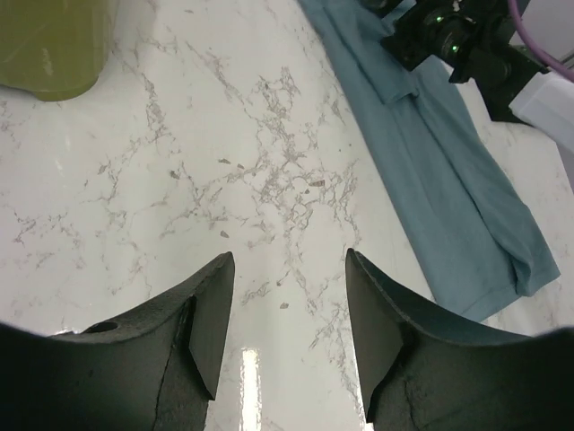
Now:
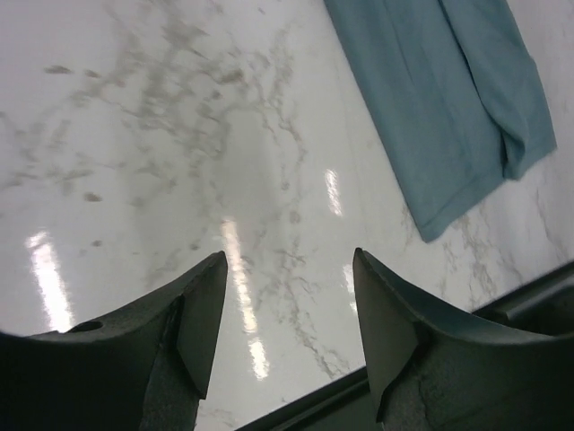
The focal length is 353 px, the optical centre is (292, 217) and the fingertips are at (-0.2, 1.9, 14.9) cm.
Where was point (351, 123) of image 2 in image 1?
[392, 227]
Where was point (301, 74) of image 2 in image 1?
[361, 189]
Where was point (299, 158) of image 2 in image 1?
[355, 242]
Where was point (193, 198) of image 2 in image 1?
[283, 251]
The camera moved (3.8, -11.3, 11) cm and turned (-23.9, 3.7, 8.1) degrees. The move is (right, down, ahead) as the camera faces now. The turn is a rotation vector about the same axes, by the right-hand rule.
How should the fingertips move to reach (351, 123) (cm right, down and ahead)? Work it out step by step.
Match in image 1: (392, 227)
Lens distortion: small
Without the rotation = (392, 227) rotated by (23.9, -3.7, -8.1) degrees = (365, 60)
Shift in y = 60 - 123 = -63 px
Pixels from centre = 60 - 217 = -157 px
Depth = (focal length × move down - pixels from centre × move ahead) / shift = (353 × (-11.3) - (-157) × 11) / (-63) = (-3988.9 - (-1727)) / (-63) = -2261.9 / (-63) = 35.9 cm
Right of the camera = (x - centre x) × depth / focal length = (351 - 292) × 35.9 / 353 = 6.0 cm
Down from the camera = (y - centre y) × depth / focal length = (123 - 217) × 35.9 / 353 = -9.6 cm
Offset = (right, down, depth) - fingertips = (6.0, -9.6, 35.9) - (-0.2, 1.9, 14.9) = (6.2, -11.5, 21.0) cm
Between the fingers? no
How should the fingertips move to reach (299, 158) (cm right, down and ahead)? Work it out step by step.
Match in image 1: (355, 242)
Lens distortion: small
Without the rotation = (355, 242) rotated by (23.9, -3.7, -8.1) degrees = (327, 82)
Shift in y = 82 - 158 = -76 px
Pixels from centre = 82 - 217 = -135 px
Depth = (focal length × move down - pixels from centre × move ahead) / shift = (353 × (-11.3) - (-135) × 11) / (-76) = (-3988.9 - (-1485)) / (-76) = -2503.9 / (-76) = 32.9 cm
Right of the camera = (x - centre x) × depth / focal length = (299 - 292) × 32.9 / 353 = 0.7 cm
Down from the camera = (y - centre y) × depth / focal length = (158 - 217) × 32.9 / 353 = -5.5 cm
Offset = (right, down, depth) - fingertips = (0.7, -5.5, 32.9) - (-0.2, 1.9, 14.9) = (0.9, -7.4, 18.0) cm
Between the fingers? no
